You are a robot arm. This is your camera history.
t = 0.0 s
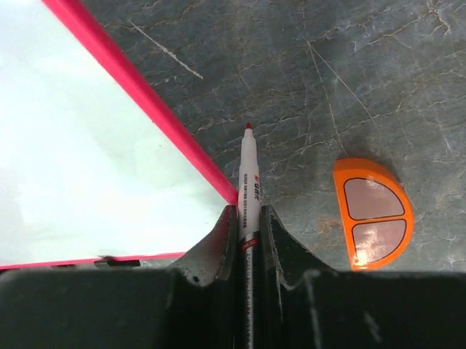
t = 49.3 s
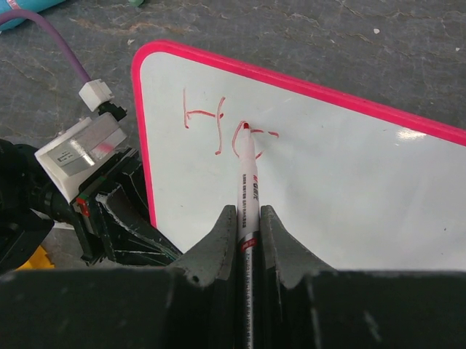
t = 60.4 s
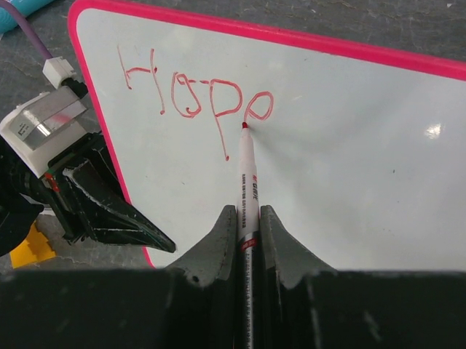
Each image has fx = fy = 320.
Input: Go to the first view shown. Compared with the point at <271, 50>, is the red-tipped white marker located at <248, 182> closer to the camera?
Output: yep
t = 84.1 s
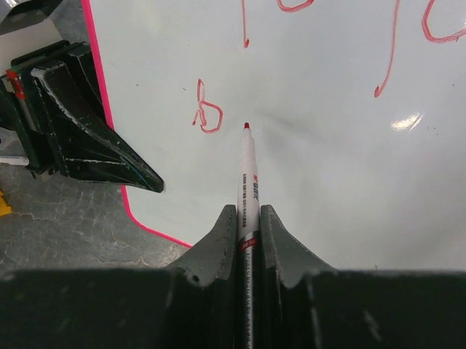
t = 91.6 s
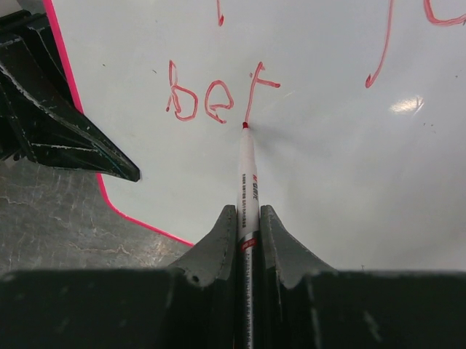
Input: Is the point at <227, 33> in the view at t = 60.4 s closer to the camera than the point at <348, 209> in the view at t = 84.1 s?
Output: yep
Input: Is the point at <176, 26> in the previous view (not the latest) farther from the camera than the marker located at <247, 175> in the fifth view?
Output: yep
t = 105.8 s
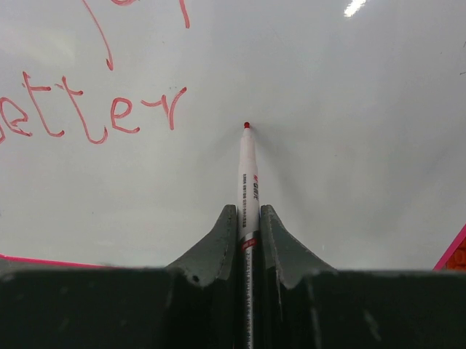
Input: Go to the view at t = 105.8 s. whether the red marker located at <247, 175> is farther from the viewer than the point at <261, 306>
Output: yep
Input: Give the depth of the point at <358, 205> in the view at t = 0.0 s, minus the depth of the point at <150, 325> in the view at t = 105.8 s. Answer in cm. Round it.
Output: 14
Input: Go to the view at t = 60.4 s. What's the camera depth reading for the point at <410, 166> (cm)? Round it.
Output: 15
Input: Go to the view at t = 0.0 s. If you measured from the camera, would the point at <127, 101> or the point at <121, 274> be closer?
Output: point at <121, 274>
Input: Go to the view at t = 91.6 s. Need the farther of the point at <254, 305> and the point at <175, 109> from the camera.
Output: point at <175, 109>
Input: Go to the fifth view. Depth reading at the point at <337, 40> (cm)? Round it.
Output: 13
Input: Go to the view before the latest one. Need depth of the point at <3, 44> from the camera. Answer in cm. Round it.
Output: 19
